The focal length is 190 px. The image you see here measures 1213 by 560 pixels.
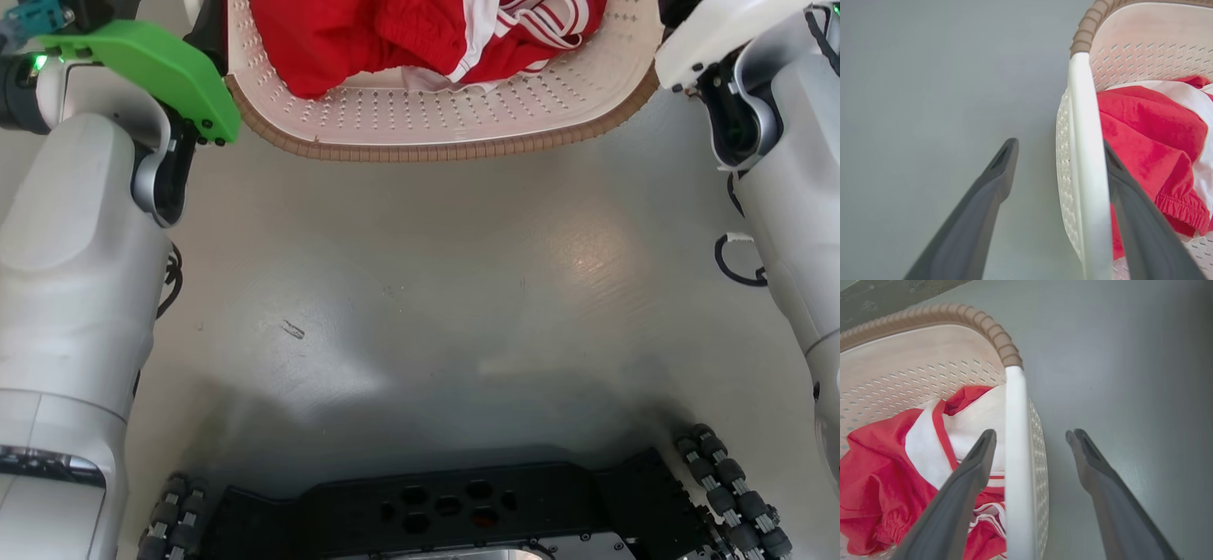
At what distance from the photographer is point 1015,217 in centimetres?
20.1

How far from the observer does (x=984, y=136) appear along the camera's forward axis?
21.5 centimetres

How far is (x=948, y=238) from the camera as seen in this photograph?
5.9 cm

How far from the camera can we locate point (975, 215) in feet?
0.219
